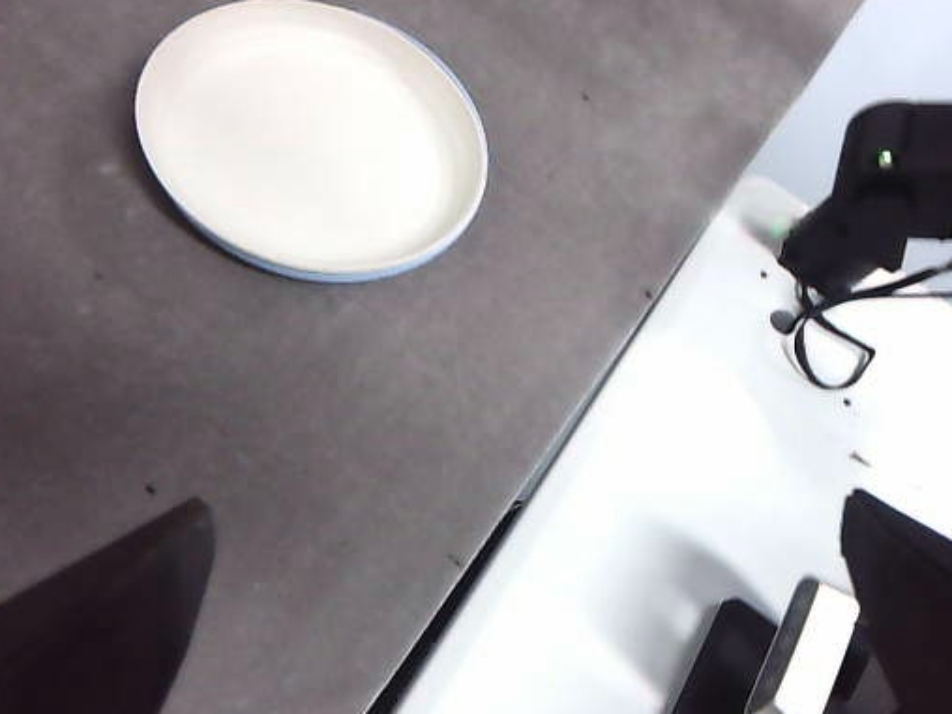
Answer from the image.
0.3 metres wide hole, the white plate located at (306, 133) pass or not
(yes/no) yes
